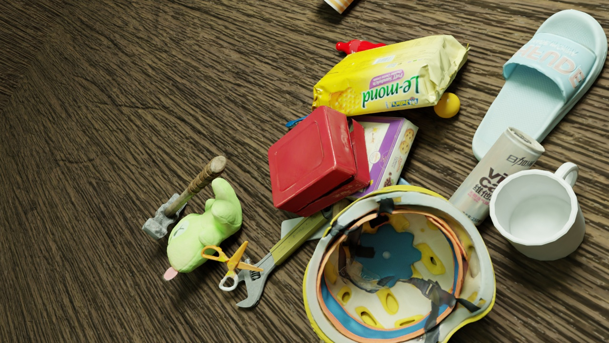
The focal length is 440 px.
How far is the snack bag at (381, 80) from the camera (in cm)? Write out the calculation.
Edges: (312, 99), (457, 100)
Actual span across the line of sight ≈ 24.1 cm
Span in the image = √((457 - 312)² + (100 - 99)²) = 145 px
Distance = focal length × actual span / span in the image = 440 × 24.1 / 145 = 73.1 cm
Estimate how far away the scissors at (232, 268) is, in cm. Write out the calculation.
Edges: (207, 245), (231, 290)
Actual span across the line of sight ≈ 9.5 cm
Span in the image = √((231 - 207)² + (290 - 245)²) = 51 px
Distance = focal length × actual span / span in the image = 440 × 9.5 / 51 = 82.0 cm
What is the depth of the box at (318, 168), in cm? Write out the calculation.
Edges: (319, 106), (318, 211)
Actual span across the line of sight ≈ 17.2 cm
Span in the image = √((319 - 318)² + (211 - 106)²) = 105 px
Distance = focal length × actual span / span in the image = 440 × 17.2 / 105 = 72.1 cm
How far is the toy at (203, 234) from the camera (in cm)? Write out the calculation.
Edges: (235, 193), (164, 278)
Actual span across the line of sight ≈ 22.4 cm
Span in the image = √((235 - 164)² + (278 - 193)²) = 111 px
Distance = focal length × actual span / span in the image = 440 × 22.4 / 111 = 88.8 cm
